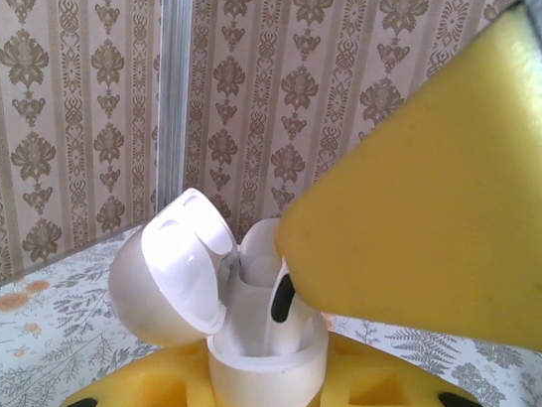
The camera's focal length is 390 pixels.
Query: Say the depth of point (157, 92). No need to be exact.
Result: 75 cm.
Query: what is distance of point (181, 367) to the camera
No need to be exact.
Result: 7 cm.
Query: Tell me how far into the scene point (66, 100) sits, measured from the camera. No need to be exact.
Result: 58 cm.
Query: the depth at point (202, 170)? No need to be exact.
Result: 80 cm.
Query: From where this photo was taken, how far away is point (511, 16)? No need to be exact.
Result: 4 cm.
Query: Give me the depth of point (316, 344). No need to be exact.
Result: 6 cm.
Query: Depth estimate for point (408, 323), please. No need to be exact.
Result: 5 cm.
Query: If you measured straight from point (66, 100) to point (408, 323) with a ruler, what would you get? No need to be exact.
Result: 65 cm.
